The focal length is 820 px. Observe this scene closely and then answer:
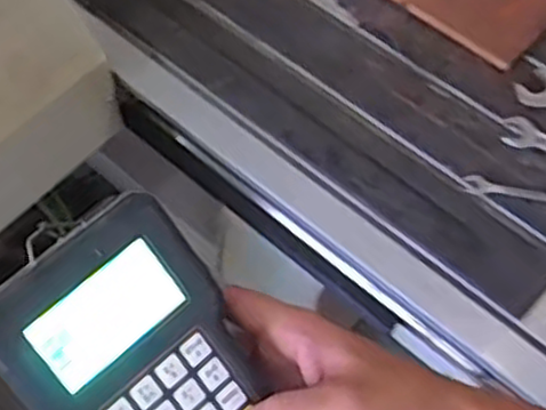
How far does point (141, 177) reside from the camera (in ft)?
4.85

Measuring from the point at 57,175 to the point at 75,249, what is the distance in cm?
66.1

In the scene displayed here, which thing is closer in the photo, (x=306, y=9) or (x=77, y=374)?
(x=77, y=374)

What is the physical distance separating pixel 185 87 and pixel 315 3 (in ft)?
0.69

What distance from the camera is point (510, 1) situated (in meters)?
1.06

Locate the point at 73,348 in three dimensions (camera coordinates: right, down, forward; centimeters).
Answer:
(-9.3, 6.8, 37.7)

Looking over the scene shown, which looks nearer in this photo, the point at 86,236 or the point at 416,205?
the point at 86,236

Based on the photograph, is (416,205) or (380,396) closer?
(380,396)

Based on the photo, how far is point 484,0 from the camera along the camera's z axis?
106.5 cm

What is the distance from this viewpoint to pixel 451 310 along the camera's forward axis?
34.04 inches

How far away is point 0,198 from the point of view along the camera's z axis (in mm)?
959

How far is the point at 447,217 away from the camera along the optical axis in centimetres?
91.0

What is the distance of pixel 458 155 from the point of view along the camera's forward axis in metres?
0.95

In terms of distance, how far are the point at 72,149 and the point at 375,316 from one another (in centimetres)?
42.6

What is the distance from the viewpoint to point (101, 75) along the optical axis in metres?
1.00

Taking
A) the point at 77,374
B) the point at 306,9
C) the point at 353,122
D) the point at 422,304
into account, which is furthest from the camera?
the point at 306,9

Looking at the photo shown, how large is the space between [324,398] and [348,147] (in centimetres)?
57.9

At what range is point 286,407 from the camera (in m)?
0.40

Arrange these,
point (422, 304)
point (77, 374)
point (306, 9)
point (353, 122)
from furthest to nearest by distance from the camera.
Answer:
point (306, 9)
point (353, 122)
point (422, 304)
point (77, 374)

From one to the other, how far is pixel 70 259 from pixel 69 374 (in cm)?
5.3

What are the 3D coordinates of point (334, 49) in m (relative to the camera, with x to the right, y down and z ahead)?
(0.074, -0.192, 1.027)

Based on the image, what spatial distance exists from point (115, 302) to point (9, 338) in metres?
0.05

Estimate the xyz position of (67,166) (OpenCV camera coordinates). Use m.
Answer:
(-0.261, -0.050, 1.027)
